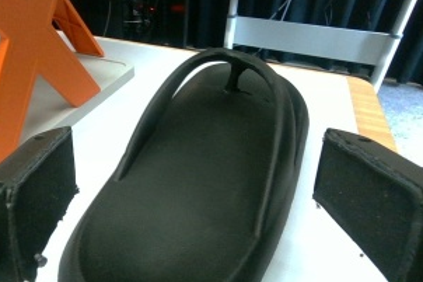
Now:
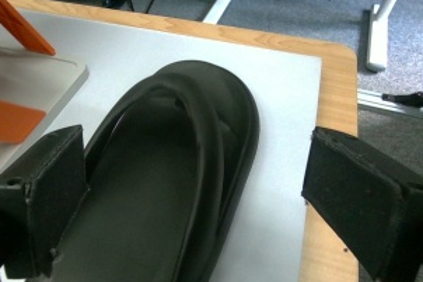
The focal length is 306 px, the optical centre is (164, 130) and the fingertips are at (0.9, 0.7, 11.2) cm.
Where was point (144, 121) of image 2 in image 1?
[197, 97]
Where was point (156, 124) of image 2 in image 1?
[209, 99]
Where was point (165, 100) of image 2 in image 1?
[215, 86]
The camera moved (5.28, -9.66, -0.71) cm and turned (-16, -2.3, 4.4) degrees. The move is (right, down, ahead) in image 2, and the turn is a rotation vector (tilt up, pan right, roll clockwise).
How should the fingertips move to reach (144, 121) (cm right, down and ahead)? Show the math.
In image 1: (197, 97)
Lens distortion: small
Without the rotation = (197, 97) rotated by (16, 2.3, -4.4) degrees = (206, 2)
Shift in y = 2 − 121 = -119 px
Pixels from centre = 2 − 130 = -128 px
Depth = (focal length × move down − pixels from centre × move ahead) ÷ shift = (306 × (-9.66) − (-128) × (-0.71)) ÷ (-119) = (-2955.96 − 90.88) ÷ (-119) = -3046.84 ÷ (-119) = 25.6 cm
Right of the camera = (x − centre x) × depth ÷ focal length = (144 − 164) × 25.6 ÷ 306 = -1.7 cm
Down from the camera = (y − centre y) × depth ÷ focal length = (121 − 130) × 25.6 ÷ 306 = -0.8 cm
Offset = (right, down, depth) − fingertips = (-1.7, -0.8, 25.6) − (0.9, 0.7, 11.2) = (-2.6, -1.5, 14.4) cm
Between the fingers? no
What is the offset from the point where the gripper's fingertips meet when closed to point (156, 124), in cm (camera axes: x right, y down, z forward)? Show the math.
In image 1: (209, 99)
Lens distortion: small
Without the rotation = (209, 99) rotated by (16, 2.3, -4.4) degrees = (219, 3)
Shift in y = 3 − 124 = -121 px
Pixels from centre = 3 − 130 = -127 px
Depth = (focal length × move down − pixels from centre × move ahead) ÷ shift = (306 × (-9.66) − (-127) × (-0.71)) ÷ (-121) = (-2955.96 − 90.17) ÷ (-121) = -3046.13 ÷ (-121) = 25.2 cm
Right of the camera = (x − centre x) × depth ÷ focal length = (156 − 164) × 25.2 ÷ 306 = -0.7 cm
Down from the camera = (y − centre y) × depth ÷ focal length = (124 − 130) × 25.2 ÷ 306 = -0.5 cm
Offset = (right, down, depth) − fingertips = (-0.7, -0.5, 25.2) − (0.9, 0.7, 11.2) = (-1.6, -1.2, 14.0) cm
Between the fingers? no
